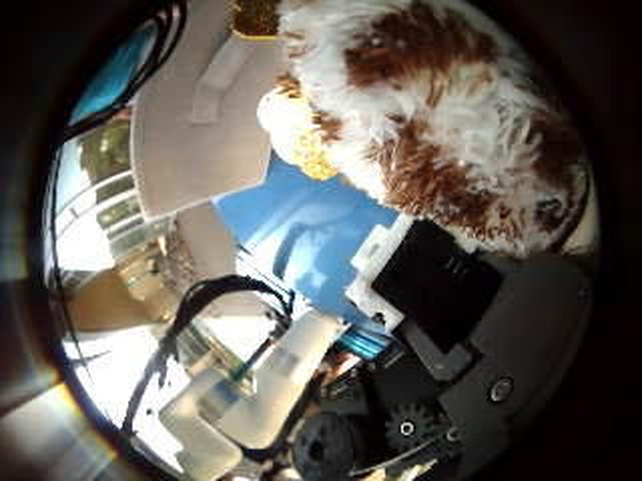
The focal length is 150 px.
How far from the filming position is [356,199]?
0.161 m

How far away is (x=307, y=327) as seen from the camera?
28.9 centimetres

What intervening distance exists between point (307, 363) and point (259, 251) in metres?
0.239

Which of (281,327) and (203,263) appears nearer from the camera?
(281,327)

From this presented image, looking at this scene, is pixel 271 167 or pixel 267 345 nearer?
pixel 271 167

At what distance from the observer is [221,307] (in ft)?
11.127

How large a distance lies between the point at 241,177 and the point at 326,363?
744 mm

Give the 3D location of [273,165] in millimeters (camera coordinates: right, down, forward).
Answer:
(-62, -97, 192)

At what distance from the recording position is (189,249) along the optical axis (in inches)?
124.76

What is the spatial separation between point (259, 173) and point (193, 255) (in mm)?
4306

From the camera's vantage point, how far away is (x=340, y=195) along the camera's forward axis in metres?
0.167

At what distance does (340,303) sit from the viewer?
238 mm

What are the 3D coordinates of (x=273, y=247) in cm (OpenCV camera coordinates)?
(-7.9, 2.0, 25.9)

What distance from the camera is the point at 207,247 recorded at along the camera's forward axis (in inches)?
91.95

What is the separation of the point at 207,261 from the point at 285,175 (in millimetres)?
3358

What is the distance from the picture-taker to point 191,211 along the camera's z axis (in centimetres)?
219.6

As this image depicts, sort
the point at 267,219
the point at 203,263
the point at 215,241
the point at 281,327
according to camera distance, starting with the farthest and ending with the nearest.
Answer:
the point at 203,263 > the point at 215,241 > the point at 281,327 > the point at 267,219

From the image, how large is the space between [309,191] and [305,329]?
27.0cm

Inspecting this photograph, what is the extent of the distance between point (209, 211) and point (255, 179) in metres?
2.150

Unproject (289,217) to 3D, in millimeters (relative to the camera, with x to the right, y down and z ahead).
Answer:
(-42, -27, 215)

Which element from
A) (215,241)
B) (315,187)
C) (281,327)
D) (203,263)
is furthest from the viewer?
(203,263)

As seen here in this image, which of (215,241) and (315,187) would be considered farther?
(215,241)

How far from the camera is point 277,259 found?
0.877 ft
